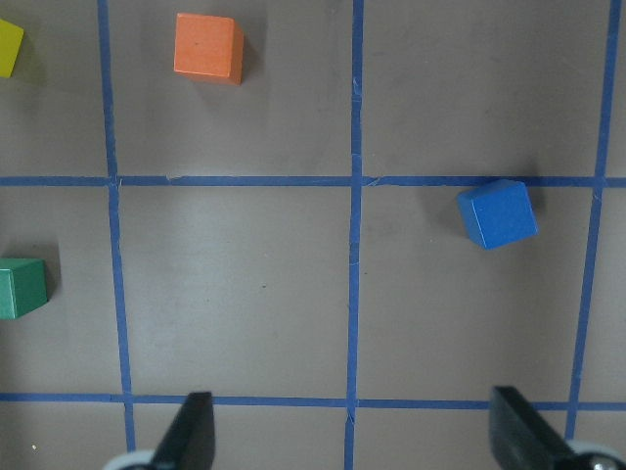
The surface at (469, 414) is at a depth of 490 mm.
The surface at (351, 117) is at a depth of 441 mm.
The surface at (306, 121) is at a depth of 443 mm.
The surface at (7, 166) is at a depth of 461 mm.
